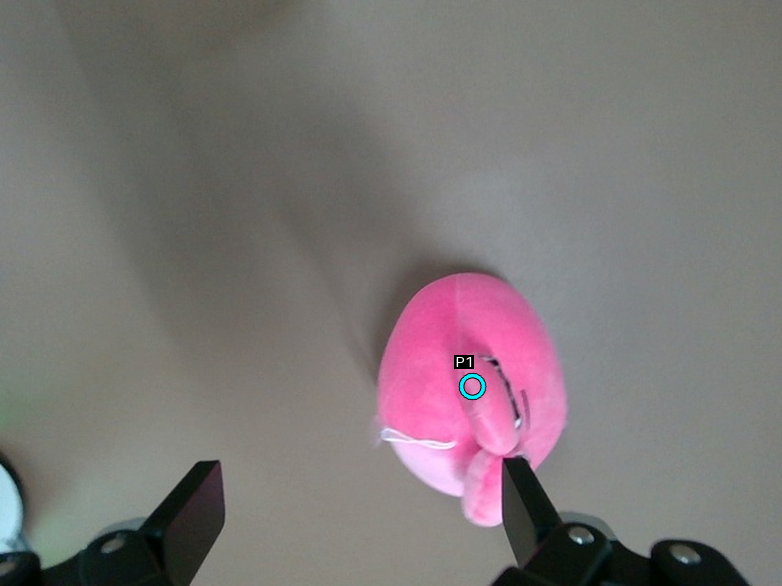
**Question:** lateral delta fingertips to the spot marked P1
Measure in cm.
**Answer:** For the spot marked P1: 6.1 centimetres to the right.

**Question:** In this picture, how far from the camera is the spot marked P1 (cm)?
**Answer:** It's roughly 29.4 centimetres from the lens.

